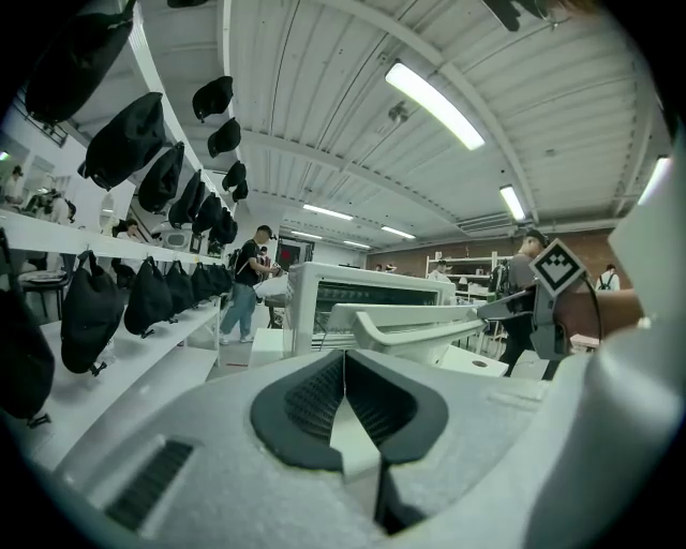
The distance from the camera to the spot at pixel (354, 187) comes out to 310 cm.
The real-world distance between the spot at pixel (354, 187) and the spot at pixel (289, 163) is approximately 133 cm.
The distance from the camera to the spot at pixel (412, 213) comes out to 386 cm.
